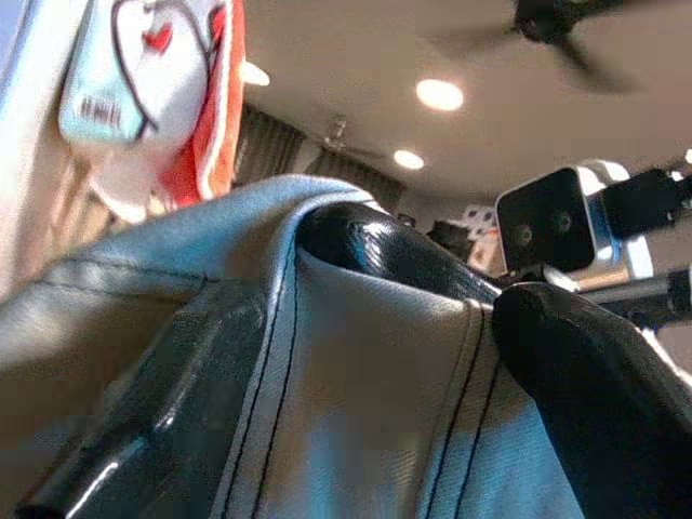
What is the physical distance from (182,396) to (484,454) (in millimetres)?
63

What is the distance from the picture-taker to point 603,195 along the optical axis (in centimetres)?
16.4

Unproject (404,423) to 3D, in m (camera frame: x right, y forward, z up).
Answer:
(0.012, 0.095, -0.035)

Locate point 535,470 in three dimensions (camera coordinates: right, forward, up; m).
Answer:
(0.039, 0.091, -0.044)

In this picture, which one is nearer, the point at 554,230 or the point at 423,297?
the point at 423,297

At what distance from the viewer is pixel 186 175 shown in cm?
36.5

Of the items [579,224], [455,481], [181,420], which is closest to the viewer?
[181,420]

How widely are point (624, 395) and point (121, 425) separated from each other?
7.1 centimetres

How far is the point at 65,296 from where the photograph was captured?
10.0cm

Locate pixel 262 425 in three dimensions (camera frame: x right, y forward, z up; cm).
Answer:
(-1.9, 9.7, -3.6)

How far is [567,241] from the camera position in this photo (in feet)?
0.547

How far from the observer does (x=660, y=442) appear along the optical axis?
0.194 ft

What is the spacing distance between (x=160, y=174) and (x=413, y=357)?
0.323 metres

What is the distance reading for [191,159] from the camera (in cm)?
36.1

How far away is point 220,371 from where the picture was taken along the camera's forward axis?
0.232 ft

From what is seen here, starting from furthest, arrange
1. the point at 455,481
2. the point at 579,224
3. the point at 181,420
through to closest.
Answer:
the point at 579,224 > the point at 455,481 > the point at 181,420

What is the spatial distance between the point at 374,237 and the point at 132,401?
0.063 m

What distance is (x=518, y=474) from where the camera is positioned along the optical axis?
3.60 inches

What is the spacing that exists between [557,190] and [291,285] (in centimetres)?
12.1

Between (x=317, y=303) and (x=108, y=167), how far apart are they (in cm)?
28.2

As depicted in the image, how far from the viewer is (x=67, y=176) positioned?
0.364 meters

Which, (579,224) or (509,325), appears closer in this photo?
(509,325)
